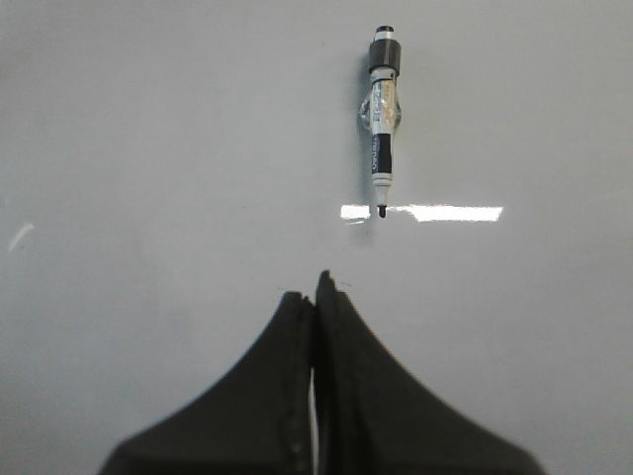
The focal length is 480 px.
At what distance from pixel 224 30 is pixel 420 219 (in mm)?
206

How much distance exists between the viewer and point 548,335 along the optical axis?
356 mm

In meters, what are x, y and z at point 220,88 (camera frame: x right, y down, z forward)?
(-0.073, -0.095, 0.366)

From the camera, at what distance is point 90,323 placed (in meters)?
0.35

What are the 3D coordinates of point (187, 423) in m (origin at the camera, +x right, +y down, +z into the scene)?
(-0.017, 0.027, 0.064)

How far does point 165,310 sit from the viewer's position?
353 mm

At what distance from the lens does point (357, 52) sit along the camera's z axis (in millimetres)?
371

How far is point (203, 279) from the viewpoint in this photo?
1.165 feet

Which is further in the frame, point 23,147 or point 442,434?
point 23,147

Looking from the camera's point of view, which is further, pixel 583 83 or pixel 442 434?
pixel 583 83

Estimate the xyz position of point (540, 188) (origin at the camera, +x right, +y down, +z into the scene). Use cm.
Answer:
(16.6, -2.0, 36.4)

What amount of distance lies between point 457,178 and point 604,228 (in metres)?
0.11

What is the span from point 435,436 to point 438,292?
1.003ft

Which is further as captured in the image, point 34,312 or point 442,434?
point 34,312

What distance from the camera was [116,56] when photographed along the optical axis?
14.40 inches

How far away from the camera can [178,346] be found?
0.35 metres

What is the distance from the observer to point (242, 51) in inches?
14.52

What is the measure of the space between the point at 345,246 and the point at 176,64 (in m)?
0.19

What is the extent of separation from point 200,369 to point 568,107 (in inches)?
13.17

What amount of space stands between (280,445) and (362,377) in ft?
0.08

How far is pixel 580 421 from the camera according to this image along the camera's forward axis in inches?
13.83
